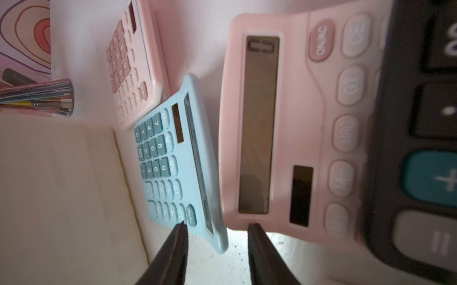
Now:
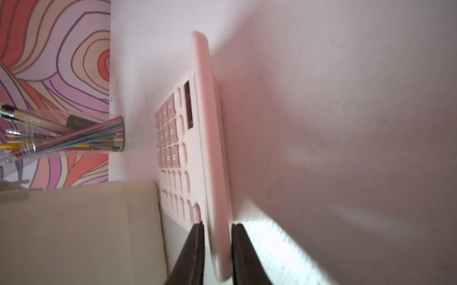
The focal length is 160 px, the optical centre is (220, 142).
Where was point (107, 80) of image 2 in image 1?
[48, 52]
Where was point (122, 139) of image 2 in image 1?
[71, 100]
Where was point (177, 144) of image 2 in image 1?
[125, 53]
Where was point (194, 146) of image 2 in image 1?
[137, 40]
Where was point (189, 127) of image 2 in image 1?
[133, 30]
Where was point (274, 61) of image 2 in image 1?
out of view
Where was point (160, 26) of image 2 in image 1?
out of view
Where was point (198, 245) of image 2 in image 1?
on the gripper
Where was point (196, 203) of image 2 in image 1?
[140, 80]
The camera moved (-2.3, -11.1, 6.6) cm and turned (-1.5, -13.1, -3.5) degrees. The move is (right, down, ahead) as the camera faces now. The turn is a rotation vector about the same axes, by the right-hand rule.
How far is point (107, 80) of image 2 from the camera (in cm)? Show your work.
In image 1: (48, 52)
Lens distortion: small, but non-square pixels can throw off triangulation
Depth: about 50.6 cm
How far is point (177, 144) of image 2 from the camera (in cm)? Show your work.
In image 1: (125, 53)
Lens distortion: small, but non-square pixels can throw off triangulation
Depth: about 14.2 cm
